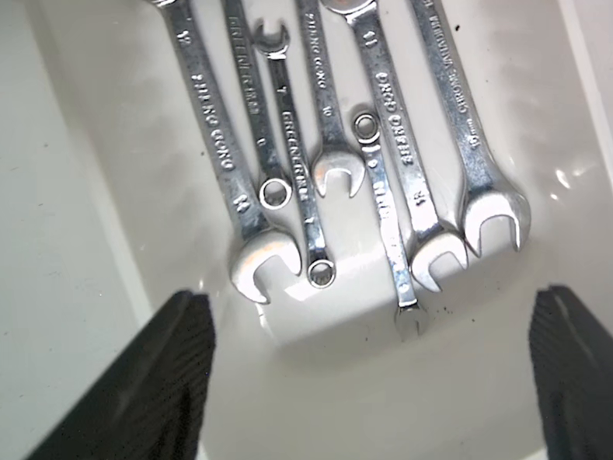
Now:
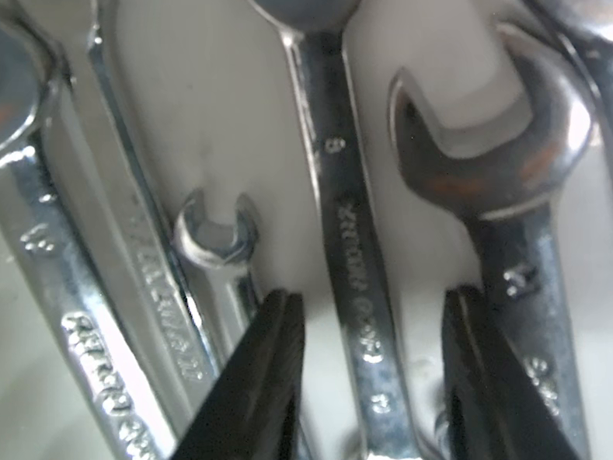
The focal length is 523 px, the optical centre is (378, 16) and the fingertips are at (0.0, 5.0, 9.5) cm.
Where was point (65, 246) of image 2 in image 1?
[194, 41]
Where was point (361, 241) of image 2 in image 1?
[321, 27]
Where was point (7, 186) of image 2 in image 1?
[172, 11]
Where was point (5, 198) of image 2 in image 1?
[171, 17]
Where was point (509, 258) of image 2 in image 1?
[364, 29]
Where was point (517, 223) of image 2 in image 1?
[365, 15]
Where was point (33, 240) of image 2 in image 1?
[181, 38]
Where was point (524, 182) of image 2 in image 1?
out of view
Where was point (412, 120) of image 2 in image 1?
out of view
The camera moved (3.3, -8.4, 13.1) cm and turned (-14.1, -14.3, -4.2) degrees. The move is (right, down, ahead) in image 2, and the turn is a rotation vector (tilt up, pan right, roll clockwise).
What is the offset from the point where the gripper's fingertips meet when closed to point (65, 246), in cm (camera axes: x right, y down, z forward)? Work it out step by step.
Match in image 1: (194, 41)
Lens distortion: small
With the camera's turn undone = (194, 41) rotated by (14.1, 14.3, 4.2) degrees = (333, -96)
Disparity in y = -96 − 246 = -342 px
Pixels from centre = -96 − 16 = -112 px
Depth = (focal length × move down − pixels from centre × move ahead) ÷ disparity = (523 × (-8.4) − (-112) × 13.1) ÷ (-342) = (-4393.2 − (-1467.2)) ÷ (-342) = -2926 ÷ (-342) = 8.6 cm
Right of the camera ≈ -5.1 cm
Down from the camera ≈ 3.5 cm
From the fingertips = (right, down, depth) − fingertips = (-5.1, 3.5, 8.6) − (0.0, 5.0, 9.5) = (-5.1, -1.5, -0.9) cm
Between the fingers? no
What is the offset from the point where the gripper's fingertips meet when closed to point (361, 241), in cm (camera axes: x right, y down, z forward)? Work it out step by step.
Match in image 1: (321, 27)
Lens distortion: small
With the camera's turn undone = (321, 27) rotated by (14.1, 14.3, 4.2) degrees = (457, -104)
Disparity in y = -104 − 241 = -345 px
Pixels from centre = -104 − 16 = -120 px
Depth = (focal length × move down − pixels from centre × move ahead) ÷ disparity = (523 × (-8.4) − (-120) × 13.1) ÷ (-345) = (-4393.2 − (-1572)) ÷ (-345) = -2821.2 ÷ (-345) = 8.2 cm
Right of the camera ≈ -0.3 cm
Down from the camera ≈ 3.3 cm
From the fingertips = (right, down, depth) − fingertips = (-0.3, 3.3, 8.2) − (0.0, 5.0, 9.5) = (-0.3, -1.7, -1.3) cm
Between the fingers? no
